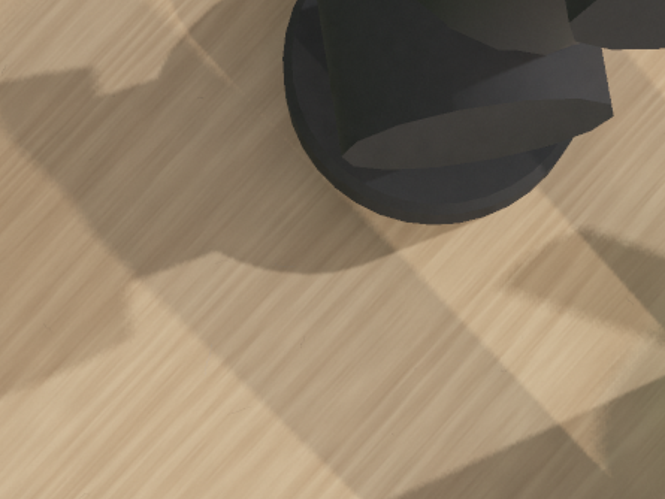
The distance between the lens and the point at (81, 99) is 0.793 m.
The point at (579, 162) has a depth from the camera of 0.789 m.
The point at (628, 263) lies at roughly 0.782 m from the camera.
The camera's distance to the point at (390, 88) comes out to 0.617 m.
